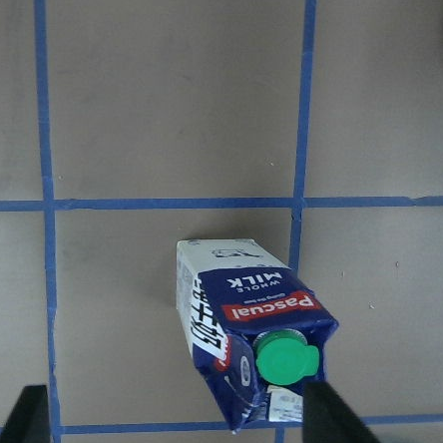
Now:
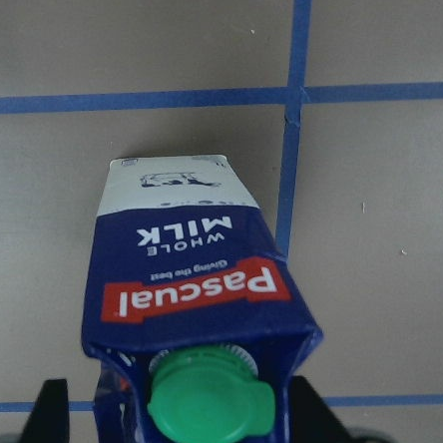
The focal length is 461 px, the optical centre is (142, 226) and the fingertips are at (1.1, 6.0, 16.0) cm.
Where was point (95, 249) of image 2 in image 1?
[208, 290]
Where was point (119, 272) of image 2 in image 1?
[226, 300]
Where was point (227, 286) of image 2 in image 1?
[288, 304]
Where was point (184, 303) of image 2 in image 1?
[267, 312]
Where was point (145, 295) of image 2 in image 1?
[245, 310]
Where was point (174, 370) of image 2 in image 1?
[269, 342]
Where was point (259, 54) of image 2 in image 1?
[276, 177]
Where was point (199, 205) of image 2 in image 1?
[258, 266]
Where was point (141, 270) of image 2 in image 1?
[237, 299]
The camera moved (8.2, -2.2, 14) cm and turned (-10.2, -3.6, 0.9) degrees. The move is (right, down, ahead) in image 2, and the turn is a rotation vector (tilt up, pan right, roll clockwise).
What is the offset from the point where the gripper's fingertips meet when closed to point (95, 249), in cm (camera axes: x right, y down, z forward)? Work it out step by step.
In image 1: (208, 290)
Lens distortion: small
Corrected for the turn = (208, 290) rotated by (10.2, 3.6, -0.9) degrees = (238, 206)
Shift in x = 238 − 95 = 143 px
Pixels from centre = 238 − 142 = 96 px
Depth = (focal length × move right − pixels from centre × move ahead) / shift = (461 × 8.2 − 96 × 14) / 143 = (3780.2 − 1344) / 143 = 2436.2 / 143 = 17.0 cm
Right of the camera = (x − centre x) × depth / focal length = (95 − 142) × 17.0 / 461 = -1.7 cm
Down from the camera = (y − centre y) × depth / focal length = (249 − 226) × 17.0 / 461 = 0.8 cm
Offset = (right, down, depth) − fingertips = (-1.7, 0.8, 17.0) − (1.1, 6.0, 16.0) = (-2.8, -5.2, 1.0) cm
Between the fingers? no
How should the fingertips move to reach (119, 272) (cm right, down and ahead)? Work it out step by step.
In image 1: (226, 300)
Lens distortion: small
Corrected for the turn = (226, 300) rotated by (10.2, 3.6, -0.9) degrees = (256, 216)
Shift in x = 256 − 119 = 137 px
Pixels from centre = 256 − 142 = 114 px
Depth = (focal length × move right − pixels from centre × move ahead) / shift = (461 × 8.2 − 114 × 14) / 137 = (3780.2 − 1596) / 137 = 2184.2 / 137 = 15.9 cm
Right of the camera = (x − centre x) × depth / focal length = (119 − 142) × 15.9 / 461 = -0.8 cm
Down from the camera = (y − centre y) × depth / focal length = (272 − 226) × 15.9 / 461 = 1.6 cm
Offset = (right, down, depth) − fingertips = (-0.8, 1.6, 15.9) − (1.1, 6.0, 16.0) = (-1.9, -4.4, -0.1) cm
Between the fingers? no
